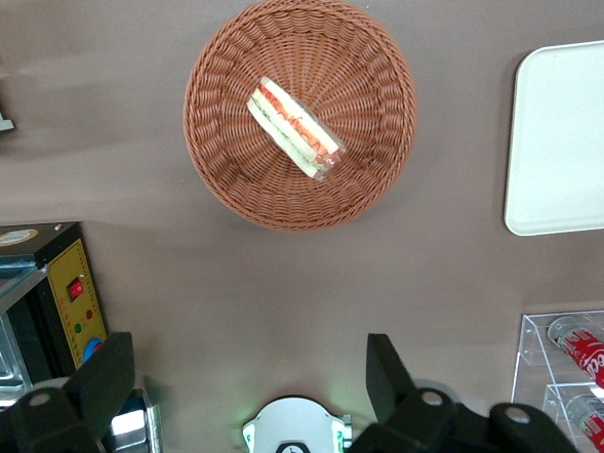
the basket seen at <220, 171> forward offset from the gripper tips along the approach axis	15.4 inches.
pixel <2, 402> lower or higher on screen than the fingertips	Lower.
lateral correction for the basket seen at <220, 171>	Left.
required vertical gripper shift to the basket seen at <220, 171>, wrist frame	1.7 inches up.
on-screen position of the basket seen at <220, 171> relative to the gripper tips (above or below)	Above.
